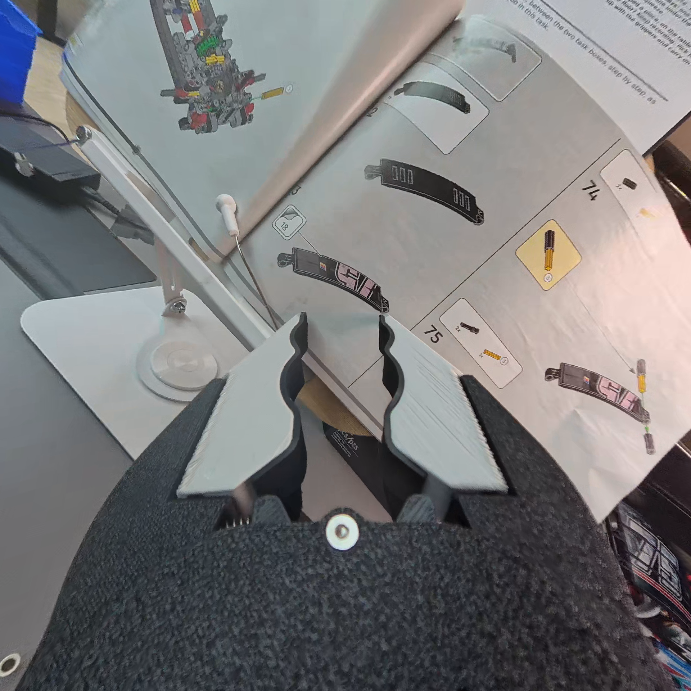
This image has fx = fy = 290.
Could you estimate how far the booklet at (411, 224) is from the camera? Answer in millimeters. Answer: Approx. 156 mm
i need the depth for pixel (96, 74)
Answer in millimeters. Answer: Approx. 185 mm
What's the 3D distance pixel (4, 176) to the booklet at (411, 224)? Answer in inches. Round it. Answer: Approx. 18 in
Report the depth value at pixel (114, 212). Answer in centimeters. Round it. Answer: Approx. 38 cm
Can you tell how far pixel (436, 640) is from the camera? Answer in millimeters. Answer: Approx. 40 mm
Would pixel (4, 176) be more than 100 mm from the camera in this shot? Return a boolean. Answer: True
